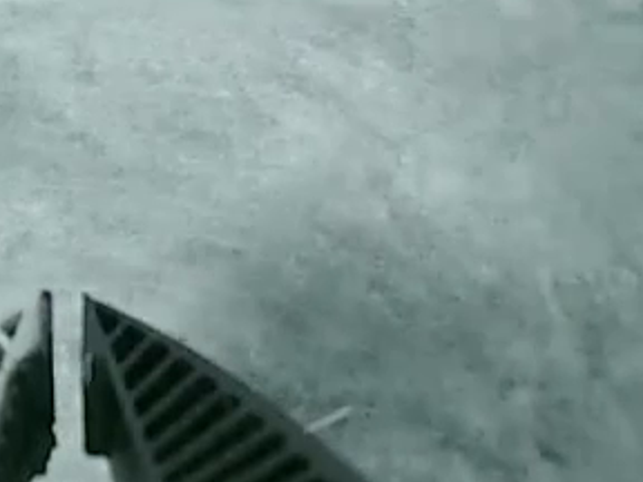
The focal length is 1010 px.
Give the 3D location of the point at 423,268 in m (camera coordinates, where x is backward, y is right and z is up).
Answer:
(-0.162, 0.015, -0.004)

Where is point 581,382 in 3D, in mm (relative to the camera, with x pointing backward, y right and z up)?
(-162, 38, -21)

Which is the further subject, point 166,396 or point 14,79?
point 14,79

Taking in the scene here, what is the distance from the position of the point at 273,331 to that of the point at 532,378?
3.9cm

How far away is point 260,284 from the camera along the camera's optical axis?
0.159 m

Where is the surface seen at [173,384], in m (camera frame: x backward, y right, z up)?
(-0.110, -0.016, -0.016)

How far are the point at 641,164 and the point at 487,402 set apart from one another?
0.045 m

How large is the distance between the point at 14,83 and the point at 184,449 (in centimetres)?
8.6

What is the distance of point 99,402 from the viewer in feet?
0.369

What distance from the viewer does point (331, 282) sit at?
16.0cm

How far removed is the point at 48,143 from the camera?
160mm

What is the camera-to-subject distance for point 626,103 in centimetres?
17.0

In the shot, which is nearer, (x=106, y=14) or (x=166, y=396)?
(x=166, y=396)

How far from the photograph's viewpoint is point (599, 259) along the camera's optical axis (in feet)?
0.543

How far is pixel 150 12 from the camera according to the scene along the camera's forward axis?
0.165 metres

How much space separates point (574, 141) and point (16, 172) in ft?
0.291

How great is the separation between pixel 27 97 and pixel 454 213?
0.232 feet

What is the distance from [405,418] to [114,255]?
1.97 inches

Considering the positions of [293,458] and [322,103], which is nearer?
[293,458]

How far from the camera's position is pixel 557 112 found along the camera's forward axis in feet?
0.553

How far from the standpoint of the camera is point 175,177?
0.161 metres
